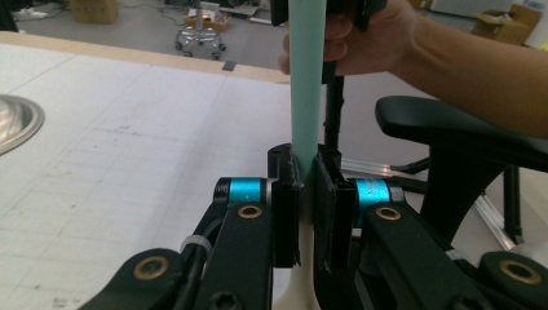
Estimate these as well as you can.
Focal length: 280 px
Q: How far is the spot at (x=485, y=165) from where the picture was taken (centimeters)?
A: Approximately 35.1 centimeters
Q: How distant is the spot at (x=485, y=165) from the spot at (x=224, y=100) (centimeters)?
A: Approximately 35.7 centimeters
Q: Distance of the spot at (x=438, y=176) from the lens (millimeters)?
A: Approximately 379 millimeters
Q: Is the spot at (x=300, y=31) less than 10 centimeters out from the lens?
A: Yep
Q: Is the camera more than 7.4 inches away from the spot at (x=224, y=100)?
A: Yep
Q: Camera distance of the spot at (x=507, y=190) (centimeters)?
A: Approximately 108.0 centimeters
